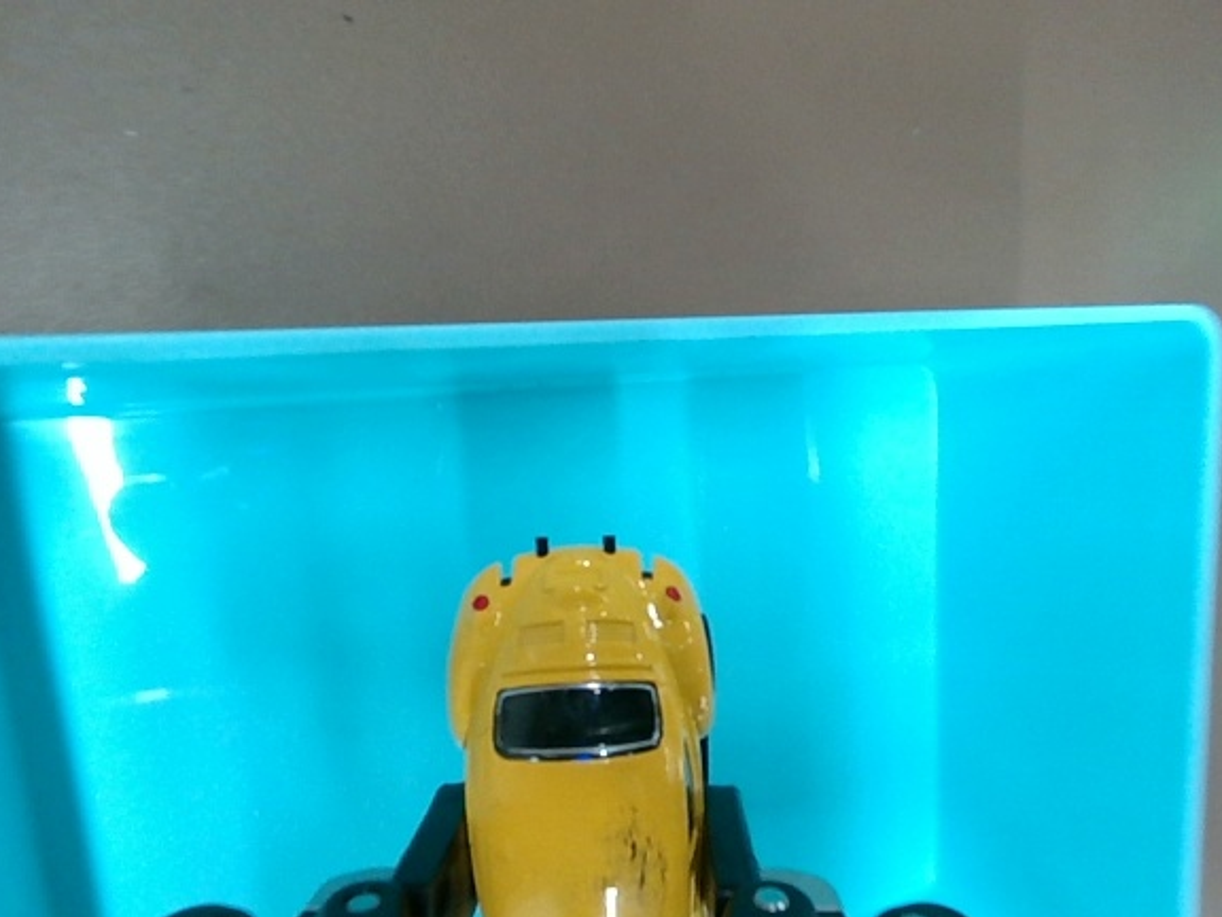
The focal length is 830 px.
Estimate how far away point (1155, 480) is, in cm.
24.2
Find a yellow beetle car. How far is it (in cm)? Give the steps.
Position in the image: (582, 656)
Opposite edges: (467, 777), (705, 777)
Size in pixels = 705 − 467 = 238 px
Real size ≈ 3.9 cm
Distance from the camera = focal length × real size / size in pixels = 830 × 3.9 / 238 = 13.6 cm
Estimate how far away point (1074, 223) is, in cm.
32.7
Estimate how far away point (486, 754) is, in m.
0.13
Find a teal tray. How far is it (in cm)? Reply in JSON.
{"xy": [940, 521], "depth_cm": 31.5}
